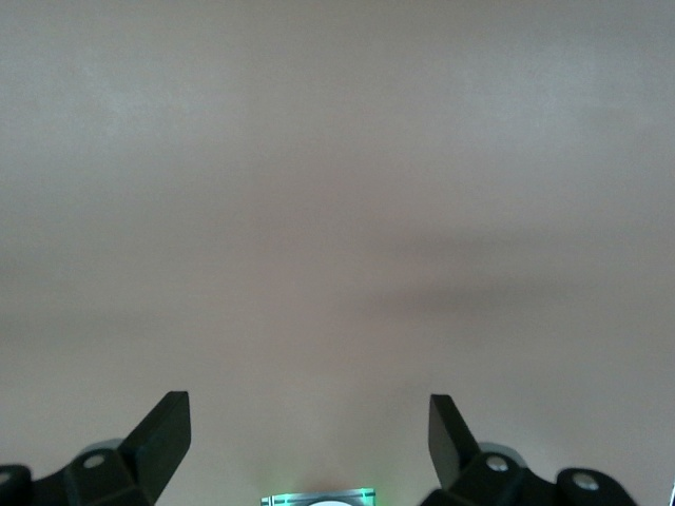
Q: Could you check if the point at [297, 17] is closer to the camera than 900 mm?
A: yes
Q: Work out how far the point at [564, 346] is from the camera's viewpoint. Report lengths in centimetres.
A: approximately 65.4 cm
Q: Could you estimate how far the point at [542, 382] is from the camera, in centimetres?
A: approximately 66.6 cm
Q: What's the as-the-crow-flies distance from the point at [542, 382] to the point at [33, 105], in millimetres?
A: approximately 838 mm
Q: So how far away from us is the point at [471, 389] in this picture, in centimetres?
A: approximately 66.0 cm
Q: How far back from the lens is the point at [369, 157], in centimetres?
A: approximately 56.3 cm
